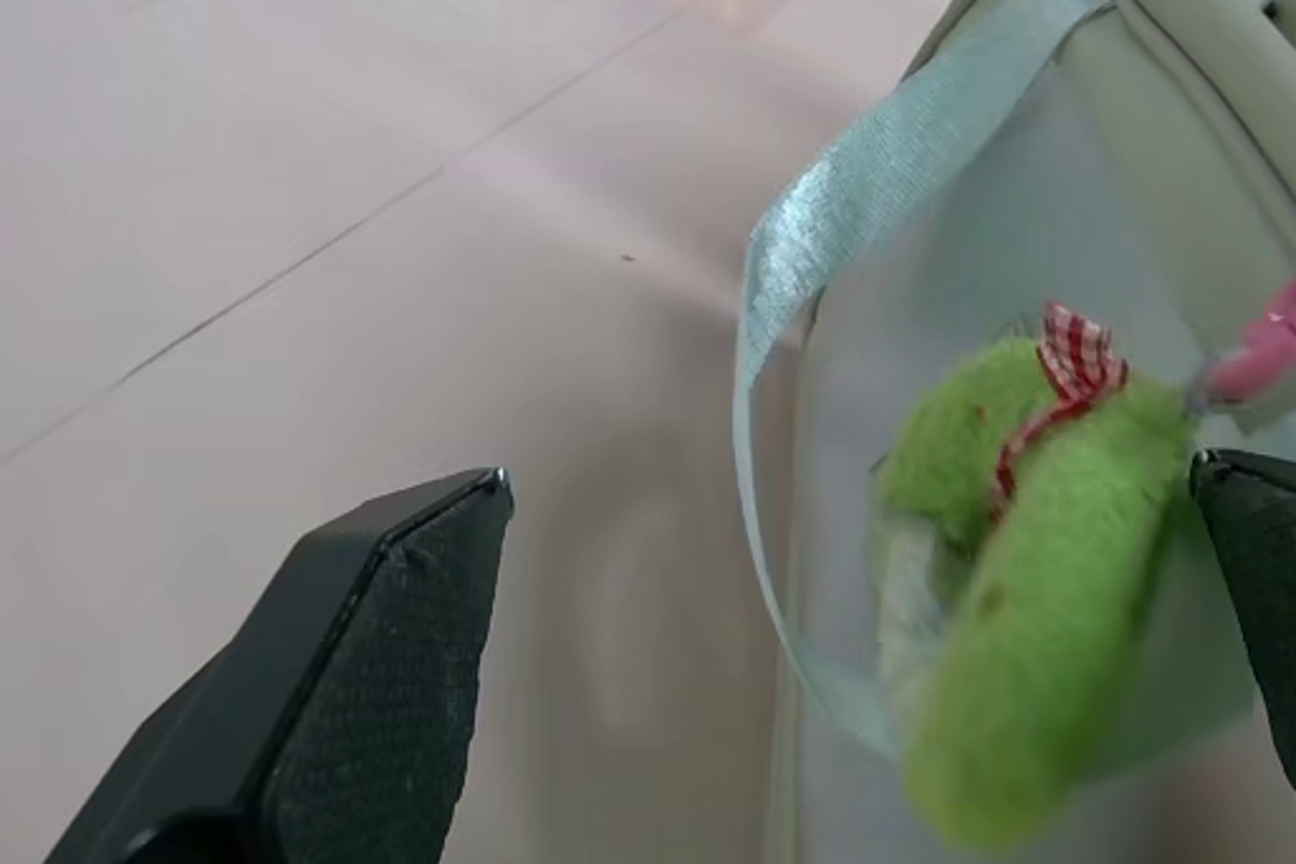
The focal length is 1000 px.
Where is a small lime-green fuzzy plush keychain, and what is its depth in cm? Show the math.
Location: (1047, 463)
Edges: (937, 830), (1074, 315)
Size in pixels = √((1074 - 937)² + (830 - 315)²) = 533 px
Physical size ≈ 5.5 cm
Distance = focal length · physical size / size in pixels = 1000 · 5.5 / 533 = 10.3 cm
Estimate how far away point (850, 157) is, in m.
0.161
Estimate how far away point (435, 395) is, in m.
0.253
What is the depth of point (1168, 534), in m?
0.096
